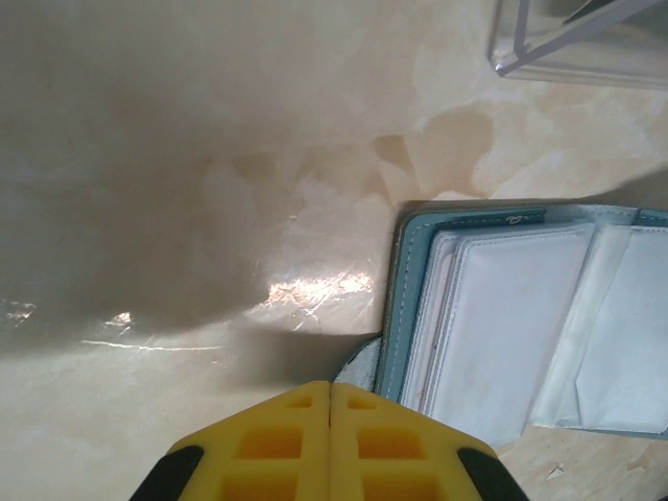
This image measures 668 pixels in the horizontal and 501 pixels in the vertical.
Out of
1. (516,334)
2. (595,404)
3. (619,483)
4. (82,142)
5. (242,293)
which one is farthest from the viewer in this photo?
(619,483)

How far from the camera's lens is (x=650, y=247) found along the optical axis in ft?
0.489

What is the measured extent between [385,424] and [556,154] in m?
0.109

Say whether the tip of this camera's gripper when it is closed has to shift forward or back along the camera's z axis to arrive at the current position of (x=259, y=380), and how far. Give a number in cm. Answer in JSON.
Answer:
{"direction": "forward", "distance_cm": 2.6}

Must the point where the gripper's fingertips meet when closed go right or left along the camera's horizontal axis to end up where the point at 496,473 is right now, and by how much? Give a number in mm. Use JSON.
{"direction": "right", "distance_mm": 23}

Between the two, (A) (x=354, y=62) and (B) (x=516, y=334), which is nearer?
(A) (x=354, y=62)

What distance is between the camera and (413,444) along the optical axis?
0.071m

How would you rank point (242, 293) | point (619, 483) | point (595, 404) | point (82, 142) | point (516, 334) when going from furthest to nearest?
point (619, 483) → point (595, 404) → point (516, 334) → point (242, 293) → point (82, 142)

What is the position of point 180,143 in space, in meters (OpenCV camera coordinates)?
(-0.031, -0.023, 0.087)

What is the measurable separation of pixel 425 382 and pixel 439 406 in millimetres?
14

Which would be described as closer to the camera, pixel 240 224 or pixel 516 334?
pixel 240 224

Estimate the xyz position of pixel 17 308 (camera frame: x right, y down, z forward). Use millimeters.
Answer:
(-66, 12, 86)

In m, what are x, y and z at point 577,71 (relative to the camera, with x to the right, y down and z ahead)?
(0.076, -0.055, 0.123)

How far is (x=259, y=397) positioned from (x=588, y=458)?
0.230 meters

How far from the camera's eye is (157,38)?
0.255 ft

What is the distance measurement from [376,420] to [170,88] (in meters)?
0.075

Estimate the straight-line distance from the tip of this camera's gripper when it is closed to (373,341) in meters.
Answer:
0.040

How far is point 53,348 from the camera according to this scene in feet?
0.304

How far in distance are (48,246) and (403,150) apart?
8.6 centimetres

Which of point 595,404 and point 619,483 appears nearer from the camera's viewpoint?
point 595,404

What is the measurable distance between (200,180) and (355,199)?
0.040 m

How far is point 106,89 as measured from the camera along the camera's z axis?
7.8 centimetres

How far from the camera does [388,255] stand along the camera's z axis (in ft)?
0.397

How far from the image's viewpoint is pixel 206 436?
6.8 cm

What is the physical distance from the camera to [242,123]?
0.090 meters

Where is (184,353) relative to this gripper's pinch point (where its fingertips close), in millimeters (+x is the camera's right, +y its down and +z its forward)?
(-38, -8, 13)

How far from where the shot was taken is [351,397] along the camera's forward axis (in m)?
0.084
